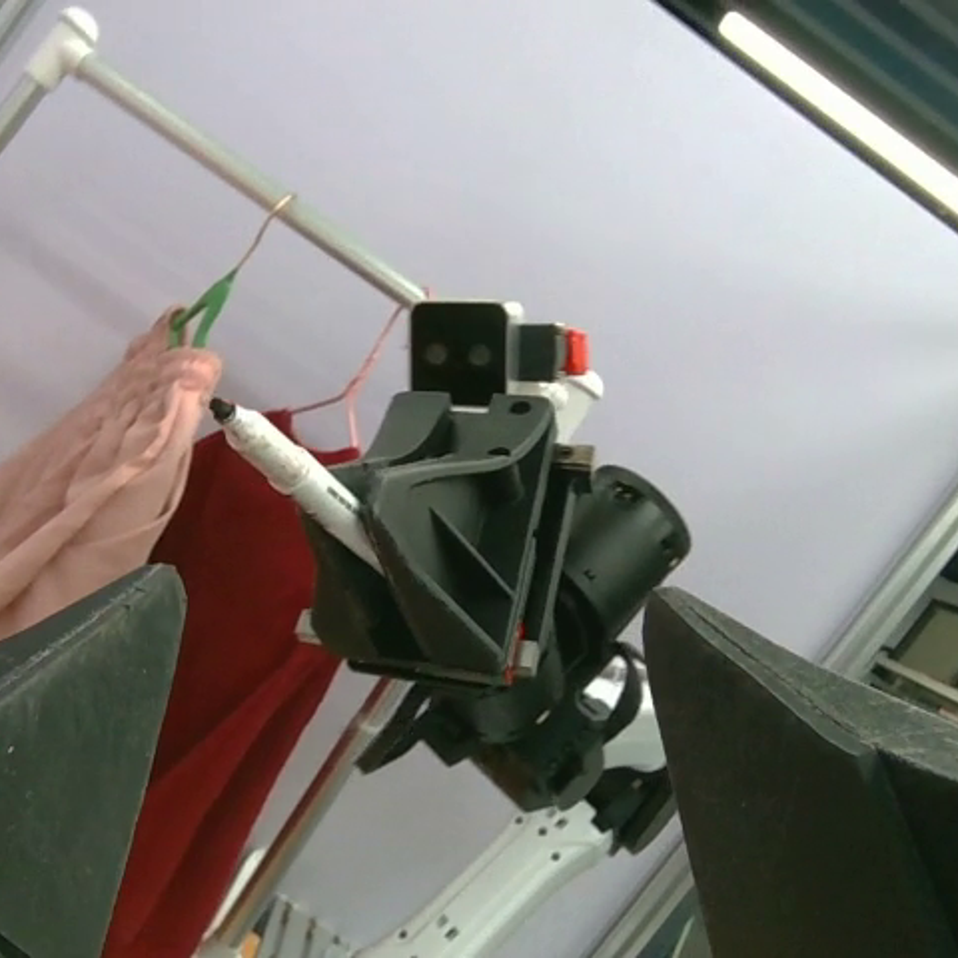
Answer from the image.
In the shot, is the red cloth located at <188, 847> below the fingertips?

Yes.

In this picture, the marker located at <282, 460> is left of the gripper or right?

Left!

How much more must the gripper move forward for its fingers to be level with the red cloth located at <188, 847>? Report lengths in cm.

About 6.6 cm along the axis.

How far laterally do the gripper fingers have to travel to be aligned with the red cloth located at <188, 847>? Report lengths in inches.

Around 4.8 in left.

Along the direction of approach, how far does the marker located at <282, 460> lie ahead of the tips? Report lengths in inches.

1.4 in or so.

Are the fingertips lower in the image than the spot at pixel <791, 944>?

No.

